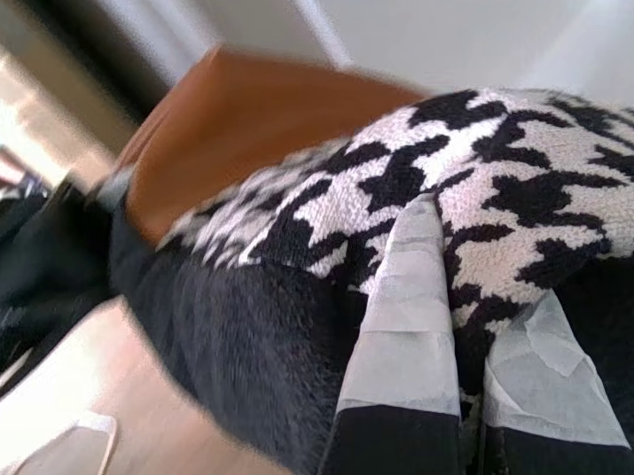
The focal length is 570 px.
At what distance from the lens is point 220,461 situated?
1433 millimetres

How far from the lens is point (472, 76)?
74.2 cm

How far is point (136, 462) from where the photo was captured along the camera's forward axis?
5.253 ft

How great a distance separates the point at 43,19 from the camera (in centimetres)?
62.2

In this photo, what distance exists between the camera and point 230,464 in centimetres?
140.6

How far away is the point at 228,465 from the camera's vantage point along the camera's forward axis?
4.605 ft

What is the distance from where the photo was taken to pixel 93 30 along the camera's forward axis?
0.637 meters

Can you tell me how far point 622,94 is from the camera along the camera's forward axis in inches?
26.29

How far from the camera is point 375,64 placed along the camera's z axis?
662 mm
